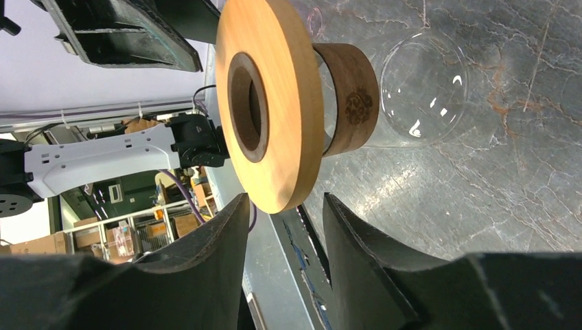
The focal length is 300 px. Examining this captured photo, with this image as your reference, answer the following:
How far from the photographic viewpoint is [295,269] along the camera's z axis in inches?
20.44

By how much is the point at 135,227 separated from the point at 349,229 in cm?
403.8

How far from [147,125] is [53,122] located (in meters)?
0.212

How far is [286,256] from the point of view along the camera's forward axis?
545 millimetres

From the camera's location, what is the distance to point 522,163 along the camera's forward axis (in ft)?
0.588

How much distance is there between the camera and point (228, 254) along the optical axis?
0.293 feet

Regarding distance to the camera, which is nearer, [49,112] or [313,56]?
[313,56]

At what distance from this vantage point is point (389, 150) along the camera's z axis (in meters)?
0.274

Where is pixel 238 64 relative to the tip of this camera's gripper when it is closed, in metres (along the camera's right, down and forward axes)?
(-0.026, -0.073, 0.013)

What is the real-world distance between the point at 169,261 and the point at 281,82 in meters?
0.081

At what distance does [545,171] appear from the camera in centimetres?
17.0

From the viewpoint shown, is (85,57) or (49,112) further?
(49,112)

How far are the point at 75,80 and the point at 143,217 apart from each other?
3432mm

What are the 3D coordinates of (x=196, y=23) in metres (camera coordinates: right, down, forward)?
(-0.066, -0.100, 0.207)

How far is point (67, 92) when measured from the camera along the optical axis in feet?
2.271

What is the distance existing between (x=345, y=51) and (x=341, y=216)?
0.106 m

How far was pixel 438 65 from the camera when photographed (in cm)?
21.4

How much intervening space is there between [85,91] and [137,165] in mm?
405

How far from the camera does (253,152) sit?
0.548 ft

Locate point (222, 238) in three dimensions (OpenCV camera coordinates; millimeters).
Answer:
(-20, 22, 90)

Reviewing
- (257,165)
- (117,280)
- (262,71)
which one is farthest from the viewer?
(257,165)

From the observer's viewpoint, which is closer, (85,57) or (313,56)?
(313,56)

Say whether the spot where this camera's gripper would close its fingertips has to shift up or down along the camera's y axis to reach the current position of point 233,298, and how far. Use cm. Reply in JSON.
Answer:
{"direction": "down", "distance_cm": 2.6}

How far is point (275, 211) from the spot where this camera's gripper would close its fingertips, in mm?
14

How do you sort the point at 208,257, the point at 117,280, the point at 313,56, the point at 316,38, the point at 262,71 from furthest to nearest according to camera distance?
the point at 316,38 > the point at 262,71 > the point at 313,56 > the point at 208,257 > the point at 117,280

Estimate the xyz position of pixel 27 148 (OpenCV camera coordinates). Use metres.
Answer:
(-0.365, -0.024, 0.408)

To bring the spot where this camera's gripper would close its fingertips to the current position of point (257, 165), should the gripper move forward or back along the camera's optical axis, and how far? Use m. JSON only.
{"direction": "forward", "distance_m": 0.019}
